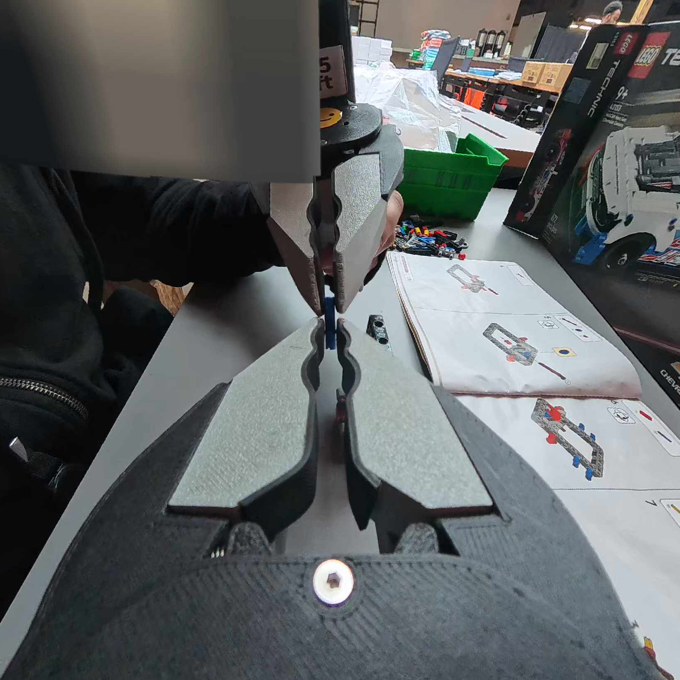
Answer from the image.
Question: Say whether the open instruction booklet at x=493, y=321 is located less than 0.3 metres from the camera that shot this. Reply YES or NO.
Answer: NO

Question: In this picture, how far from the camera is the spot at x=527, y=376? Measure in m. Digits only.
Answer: 0.302

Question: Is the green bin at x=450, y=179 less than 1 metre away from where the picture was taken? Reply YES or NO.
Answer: YES

